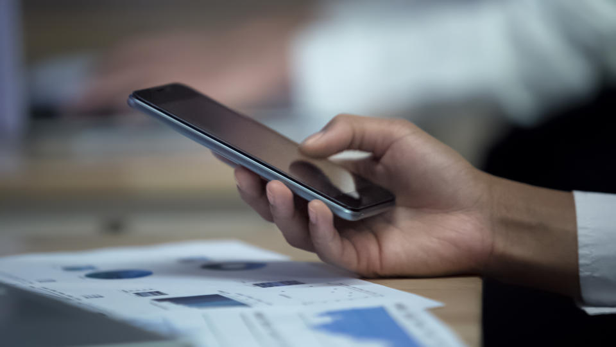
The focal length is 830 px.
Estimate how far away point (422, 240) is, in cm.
42.0
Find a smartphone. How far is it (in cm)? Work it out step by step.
Pixel: (261, 151)
Opposite edges: (134, 91), (386, 209)
Apparent span = sqrt((386 - 134)^2 + (209 - 91)^2) = 278 px
True span: about 13.5 cm
Distance = focal length * true span / apparent span = 830 * 13.5 / 278 = 40.3 cm
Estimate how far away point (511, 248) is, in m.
0.422
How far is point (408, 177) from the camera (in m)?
0.442
